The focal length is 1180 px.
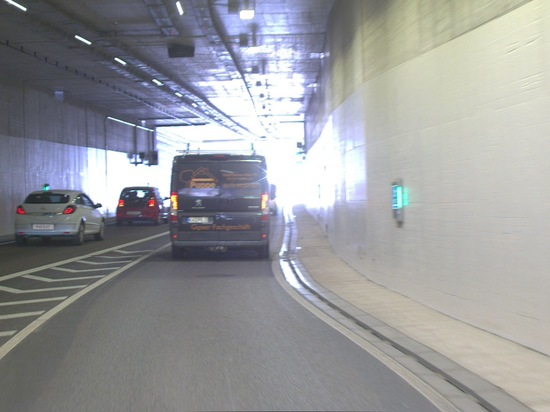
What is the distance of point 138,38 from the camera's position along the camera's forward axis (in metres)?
27.1

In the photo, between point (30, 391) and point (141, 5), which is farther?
point (141, 5)

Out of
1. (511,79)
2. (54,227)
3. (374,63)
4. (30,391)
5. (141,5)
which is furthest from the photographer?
(54,227)

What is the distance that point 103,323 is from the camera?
43.1ft

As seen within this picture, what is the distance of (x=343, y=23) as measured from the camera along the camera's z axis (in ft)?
79.2

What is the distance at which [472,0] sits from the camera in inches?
481

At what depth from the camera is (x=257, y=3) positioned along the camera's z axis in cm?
2288

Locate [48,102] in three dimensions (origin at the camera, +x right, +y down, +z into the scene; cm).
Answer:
(-771, -350, 4012)

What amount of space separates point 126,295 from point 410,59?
5.08 m

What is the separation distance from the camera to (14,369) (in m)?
9.73

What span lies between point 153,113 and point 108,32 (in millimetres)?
31208

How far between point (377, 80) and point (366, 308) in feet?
15.0

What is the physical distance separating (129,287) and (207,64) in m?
17.8

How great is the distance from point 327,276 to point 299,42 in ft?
39.3

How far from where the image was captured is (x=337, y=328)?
12468 mm

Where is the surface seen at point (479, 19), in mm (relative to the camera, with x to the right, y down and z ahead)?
(2070, -1878, 11903)

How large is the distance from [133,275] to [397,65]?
252 inches

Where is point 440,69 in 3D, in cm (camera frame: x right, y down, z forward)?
(191, -157, 1359)

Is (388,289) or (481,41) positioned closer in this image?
(481,41)

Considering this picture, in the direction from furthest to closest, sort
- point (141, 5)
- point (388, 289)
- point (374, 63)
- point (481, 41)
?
point (141, 5)
point (374, 63)
point (388, 289)
point (481, 41)

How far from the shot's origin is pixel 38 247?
29084mm

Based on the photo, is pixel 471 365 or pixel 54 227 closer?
pixel 471 365

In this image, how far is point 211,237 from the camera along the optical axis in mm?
23099
